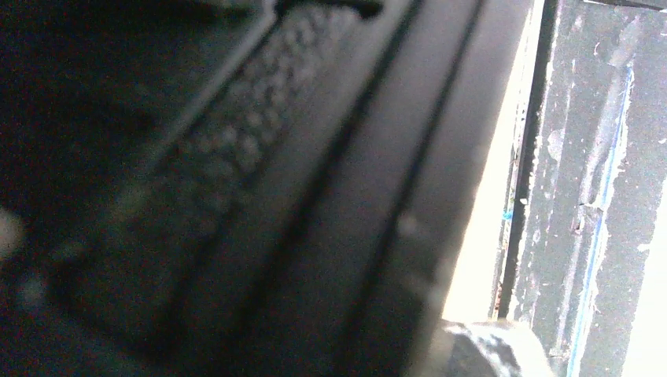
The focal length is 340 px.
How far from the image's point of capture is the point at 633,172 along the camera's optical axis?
0.23 metres

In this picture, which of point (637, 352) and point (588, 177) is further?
point (637, 352)

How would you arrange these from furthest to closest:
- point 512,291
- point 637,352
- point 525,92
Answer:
point 637,352, point 512,291, point 525,92

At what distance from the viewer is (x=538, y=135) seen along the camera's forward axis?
218mm

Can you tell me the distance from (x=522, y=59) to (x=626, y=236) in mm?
152

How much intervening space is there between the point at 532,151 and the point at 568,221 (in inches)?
2.30

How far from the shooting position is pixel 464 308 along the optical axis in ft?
0.75

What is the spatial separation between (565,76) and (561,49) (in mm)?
17

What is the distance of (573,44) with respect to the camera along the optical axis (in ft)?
0.70

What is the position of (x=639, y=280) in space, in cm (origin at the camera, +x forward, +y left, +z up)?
(25.3, -22.7, -6.8)

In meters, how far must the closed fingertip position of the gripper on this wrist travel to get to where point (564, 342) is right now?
0.22

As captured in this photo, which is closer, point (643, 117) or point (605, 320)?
point (643, 117)

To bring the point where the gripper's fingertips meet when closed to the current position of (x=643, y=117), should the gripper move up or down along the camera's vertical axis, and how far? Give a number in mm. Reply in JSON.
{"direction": "up", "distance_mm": 74}

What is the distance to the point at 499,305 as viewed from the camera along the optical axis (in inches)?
9.21

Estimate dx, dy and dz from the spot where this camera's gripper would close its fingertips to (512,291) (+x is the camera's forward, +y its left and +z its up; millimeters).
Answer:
(85, -128, -46)

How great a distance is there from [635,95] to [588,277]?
0.425 ft

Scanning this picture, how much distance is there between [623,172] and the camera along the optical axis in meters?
0.23

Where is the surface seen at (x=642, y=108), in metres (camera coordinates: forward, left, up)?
(0.228, -0.207, 0.055)

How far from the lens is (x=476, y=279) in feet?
0.75

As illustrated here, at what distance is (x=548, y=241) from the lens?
23.2cm

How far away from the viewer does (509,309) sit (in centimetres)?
23.5

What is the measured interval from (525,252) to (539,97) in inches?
4.05

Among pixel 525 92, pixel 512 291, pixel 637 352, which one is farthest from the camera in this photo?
pixel 637 352

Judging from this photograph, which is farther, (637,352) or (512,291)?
(637,352)

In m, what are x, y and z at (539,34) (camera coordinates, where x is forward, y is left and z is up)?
(0.208, -0.125, 0.096)

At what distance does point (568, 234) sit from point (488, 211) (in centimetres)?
6.5
